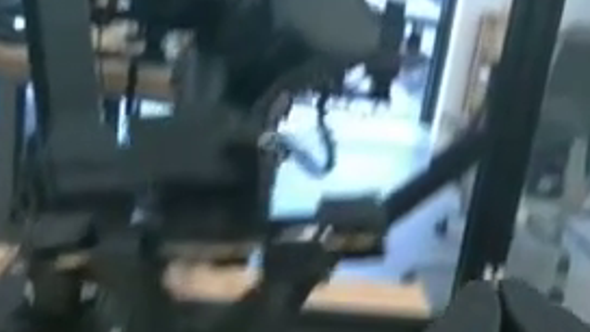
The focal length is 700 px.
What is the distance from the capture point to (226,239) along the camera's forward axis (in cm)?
38.5

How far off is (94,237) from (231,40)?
125 millimetres

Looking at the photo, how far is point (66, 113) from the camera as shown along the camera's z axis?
0.588 m

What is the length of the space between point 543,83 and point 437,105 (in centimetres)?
417.2

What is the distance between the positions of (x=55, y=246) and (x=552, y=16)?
410 mm

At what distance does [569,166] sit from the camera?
2299mm

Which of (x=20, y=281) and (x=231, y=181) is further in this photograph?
(x=20, y=281)

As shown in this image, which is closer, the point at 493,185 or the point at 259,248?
the point at 259,248

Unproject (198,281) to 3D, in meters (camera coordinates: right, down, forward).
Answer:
(-0.099, 0.123, 0.780)

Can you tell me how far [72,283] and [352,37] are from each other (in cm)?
37.1

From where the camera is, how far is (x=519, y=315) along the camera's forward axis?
0.087m

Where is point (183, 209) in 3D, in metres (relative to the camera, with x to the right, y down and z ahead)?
(-0.055, 0.022, 0.380)

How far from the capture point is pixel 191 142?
33.8 cm

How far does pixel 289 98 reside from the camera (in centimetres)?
39.5

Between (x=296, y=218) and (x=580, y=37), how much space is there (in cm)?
213.8

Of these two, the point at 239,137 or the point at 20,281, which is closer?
the point at 239,137

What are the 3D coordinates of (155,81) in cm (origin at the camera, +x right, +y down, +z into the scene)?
(-30.8, -19.2, 170.2)

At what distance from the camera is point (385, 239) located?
1.229 feet

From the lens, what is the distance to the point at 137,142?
1.125 ft

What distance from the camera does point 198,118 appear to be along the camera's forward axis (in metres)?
0.341

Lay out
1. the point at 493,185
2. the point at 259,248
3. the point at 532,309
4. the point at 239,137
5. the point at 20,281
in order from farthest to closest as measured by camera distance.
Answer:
the point at 20,281 > the point at 493,185 > the point at 259,248 > the point at 239,137 > the point at 532,309

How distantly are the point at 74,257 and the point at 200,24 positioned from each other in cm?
14.4

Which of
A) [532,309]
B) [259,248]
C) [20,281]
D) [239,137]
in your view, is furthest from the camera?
[20,281]
